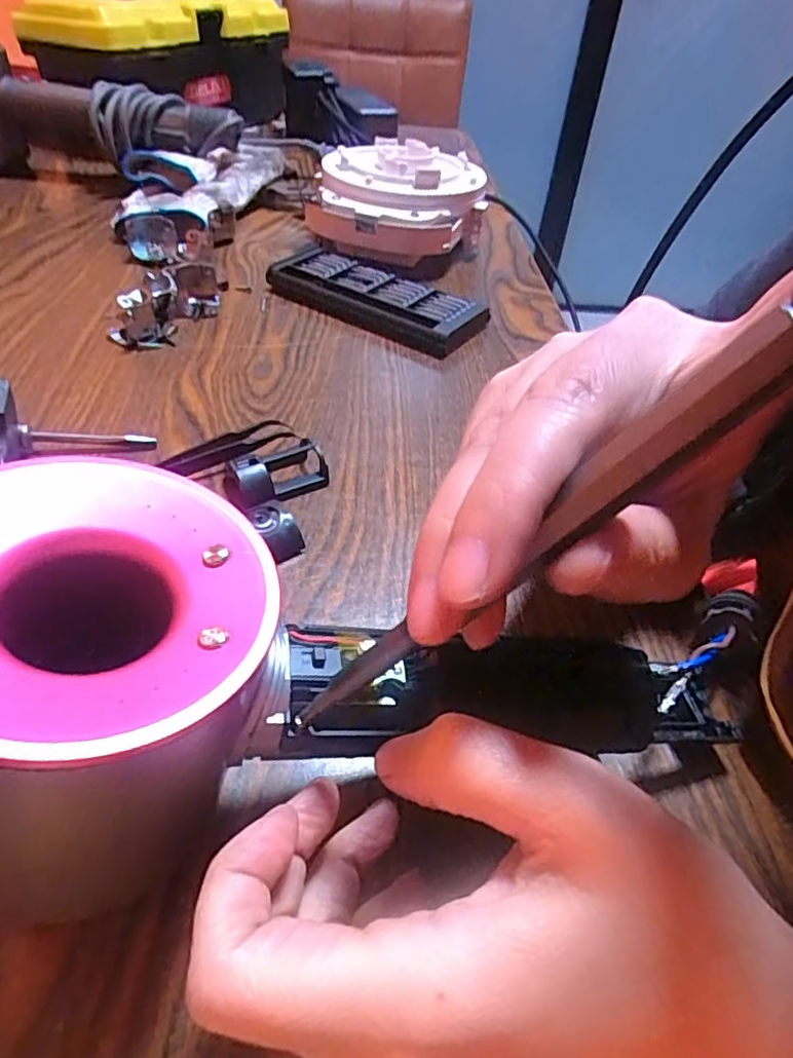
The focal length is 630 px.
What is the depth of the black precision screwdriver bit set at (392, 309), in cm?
46.2
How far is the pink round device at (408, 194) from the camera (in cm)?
53.2
